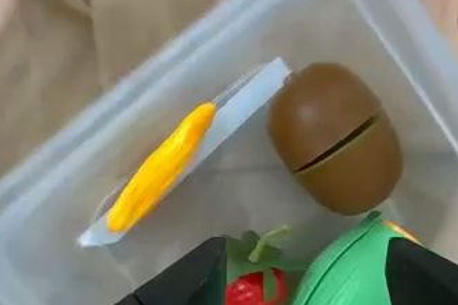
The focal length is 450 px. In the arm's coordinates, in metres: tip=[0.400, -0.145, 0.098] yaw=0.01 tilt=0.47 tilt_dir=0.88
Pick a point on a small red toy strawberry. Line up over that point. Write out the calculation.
Small red toy strawberry: pixel (258, 262)
Spot straight below the gripper: (226, 225)
Gap right in the image ≈ 0.011 m
Gap up in the image ≈ -0.015 m
Image right, in the arm's axes = (cos(yaw), sin(yaw)) = (cos(0.01), sin(0.01)) = (1.000, 0.010)
Image up, in the arm's axes = (-sin(yaw), cos(yaw)) = (-0.010, 1.000)
Move = gap right × image right + gap up × image up = 0.011 × (1.000, 0.010) + (-0.015) × (-0.010, 1.000) = (0.011, -0.015) m
New position = tip + move = (0.400, -0.145) + (0.011, -0.015) = (0.411, -0.160) m
Distance to move = √(0.011² + (-0.015)²) = 0.019 m
Lined up already (within 0.02 m)? 0.019 < 0.02, so yes
